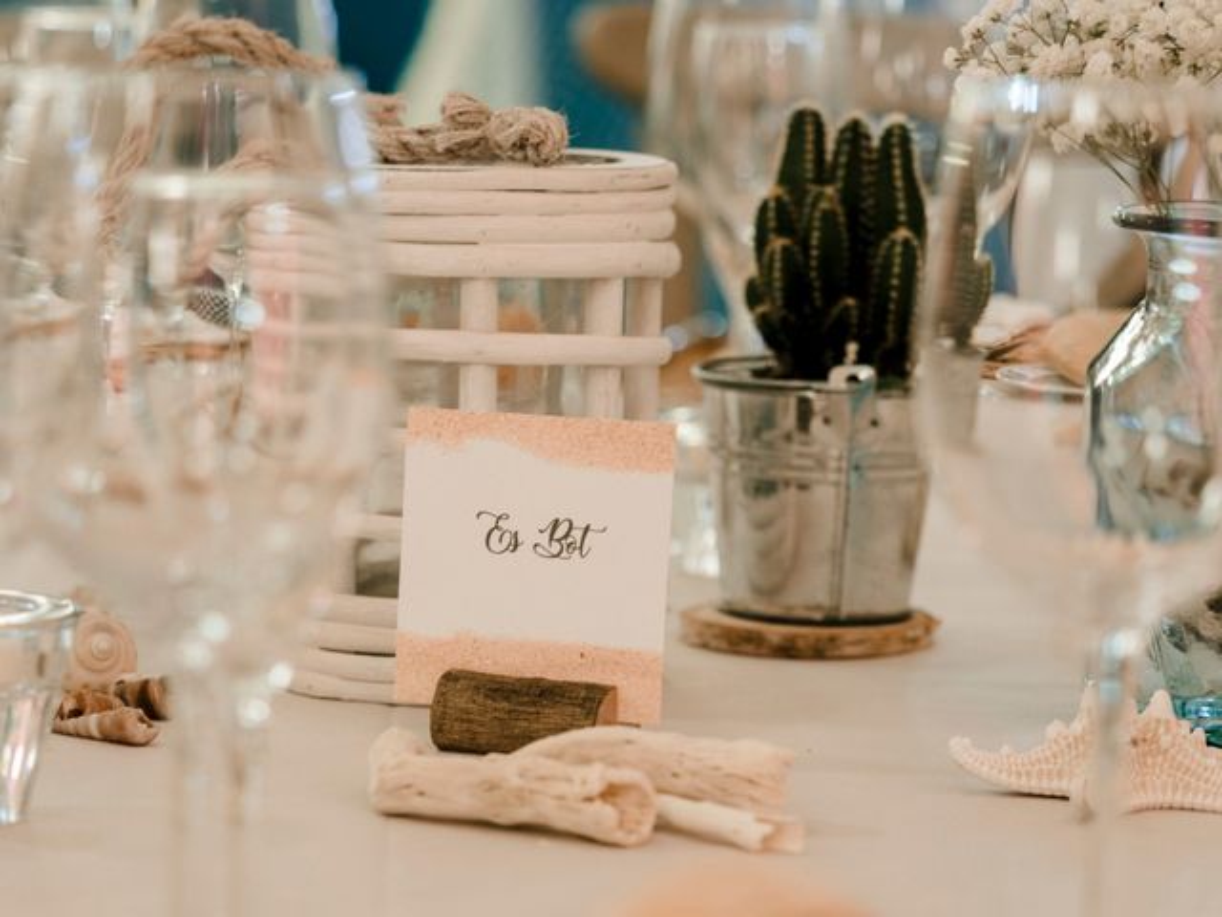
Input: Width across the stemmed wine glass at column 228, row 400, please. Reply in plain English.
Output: The true width of the stemmed wine glass at column 228, row 400 is 0.071 m.
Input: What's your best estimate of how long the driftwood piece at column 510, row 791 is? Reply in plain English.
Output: At its longest, the driftwood piece at column 510, row 791 measures roughly 0.081 m.
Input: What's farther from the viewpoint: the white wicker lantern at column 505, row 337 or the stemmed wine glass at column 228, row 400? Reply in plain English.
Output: Of the two, the white wicker lantern at column 505, row 337 and the stemmed wine glass at column 228, row 400, the farther is the white wicker lantern.
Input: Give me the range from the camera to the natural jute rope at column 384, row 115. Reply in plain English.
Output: Along the camera's viewing axis, the natural jute rope at column 384, row 115 is 1.195 m out.
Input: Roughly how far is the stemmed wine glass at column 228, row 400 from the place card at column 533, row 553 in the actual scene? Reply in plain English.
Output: From the stemmed wine glass at column 228, row 400 to the place card at column 533, row 553 it is 0.273 m.
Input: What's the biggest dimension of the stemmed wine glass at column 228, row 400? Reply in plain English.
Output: The actual length of the stemmed wine glass at column 228, row 400 is close to 0.198 m.
